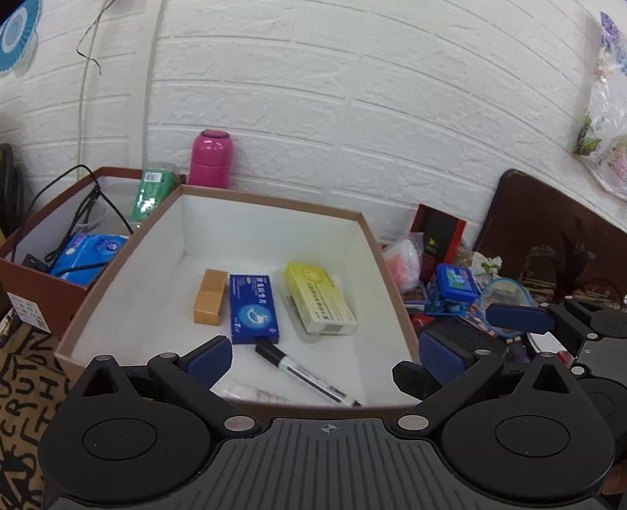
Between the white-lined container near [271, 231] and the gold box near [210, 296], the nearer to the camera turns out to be the gold box.
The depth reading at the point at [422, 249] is 0.372 m.
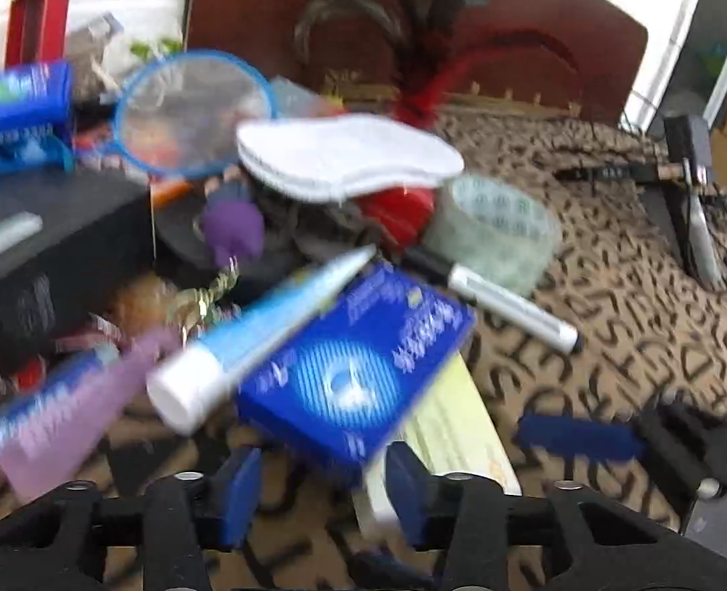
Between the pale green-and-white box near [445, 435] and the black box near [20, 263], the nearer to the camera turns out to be the black box.
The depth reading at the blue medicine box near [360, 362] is 0.195 m.
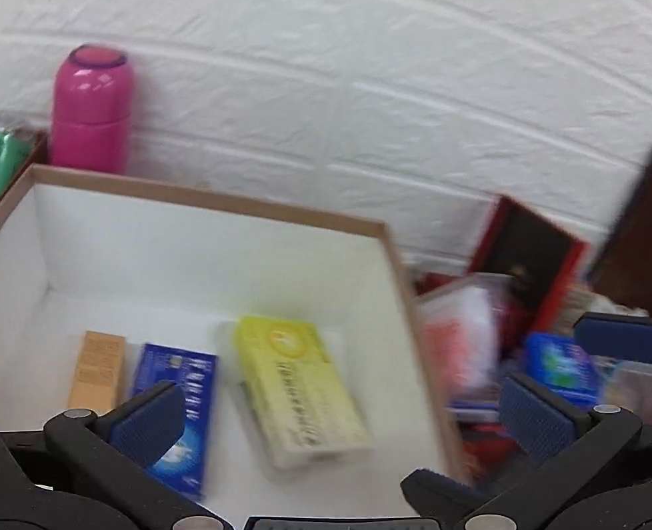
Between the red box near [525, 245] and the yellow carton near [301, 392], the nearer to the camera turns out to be the yellow carton.
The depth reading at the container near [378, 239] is 0.355 m.
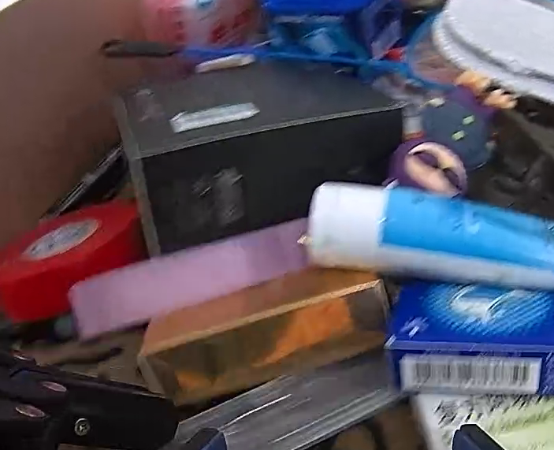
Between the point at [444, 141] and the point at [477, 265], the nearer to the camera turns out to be the point at [477, 265].
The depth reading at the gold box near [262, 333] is 0.184 m.
